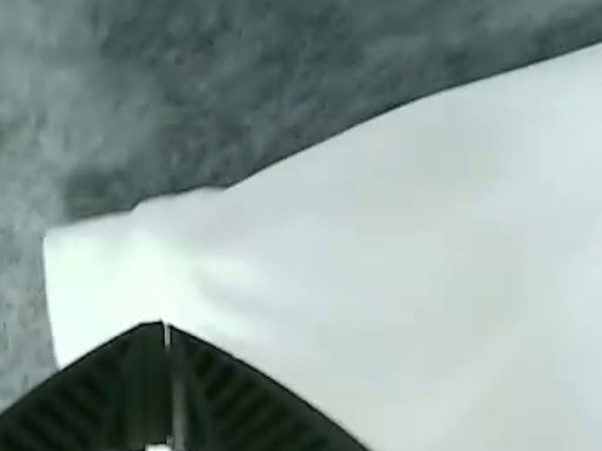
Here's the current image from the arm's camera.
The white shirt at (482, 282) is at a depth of 0.173 m.
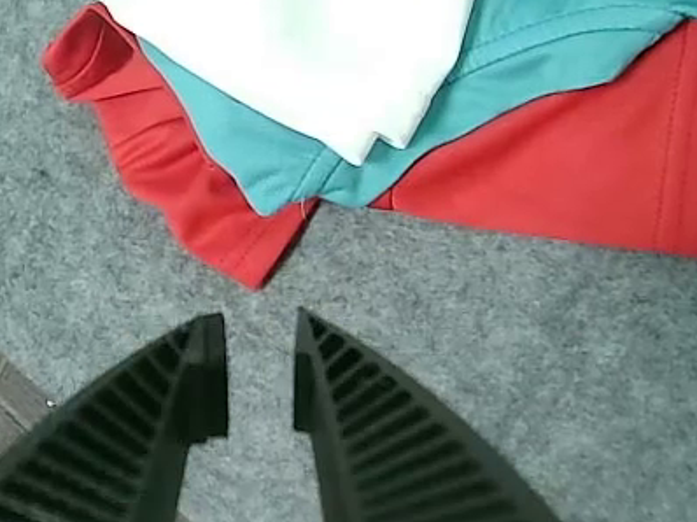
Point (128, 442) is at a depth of 0.100 m.
